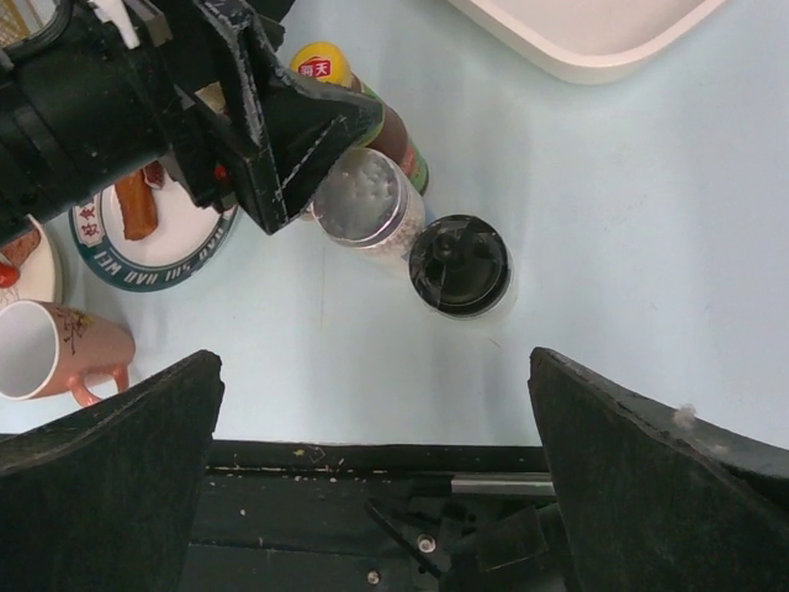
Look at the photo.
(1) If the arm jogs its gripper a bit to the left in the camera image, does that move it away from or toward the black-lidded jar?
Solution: away from
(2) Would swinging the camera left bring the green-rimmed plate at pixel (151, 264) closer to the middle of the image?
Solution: yes
